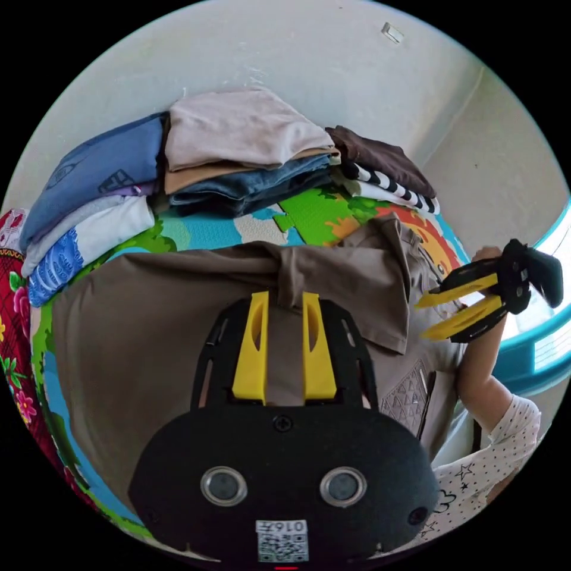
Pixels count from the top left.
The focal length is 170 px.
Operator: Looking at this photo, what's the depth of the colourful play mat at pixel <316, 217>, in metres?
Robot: 0.355 metres
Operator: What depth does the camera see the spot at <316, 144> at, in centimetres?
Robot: 25.3 centimetres
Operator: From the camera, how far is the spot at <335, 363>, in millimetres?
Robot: 72 millimetres
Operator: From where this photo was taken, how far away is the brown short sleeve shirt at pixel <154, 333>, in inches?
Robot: 7.8 inches
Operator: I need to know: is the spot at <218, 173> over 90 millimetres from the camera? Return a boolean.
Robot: true
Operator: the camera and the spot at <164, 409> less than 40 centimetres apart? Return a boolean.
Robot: true
